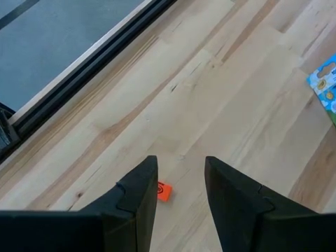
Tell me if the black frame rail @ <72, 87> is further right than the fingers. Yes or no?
No
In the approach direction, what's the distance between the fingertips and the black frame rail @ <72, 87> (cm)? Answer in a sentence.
Depth-wise, along the approach, the black frame rail @ <72, 87> lies in front of the fingers by 24.7 cm.
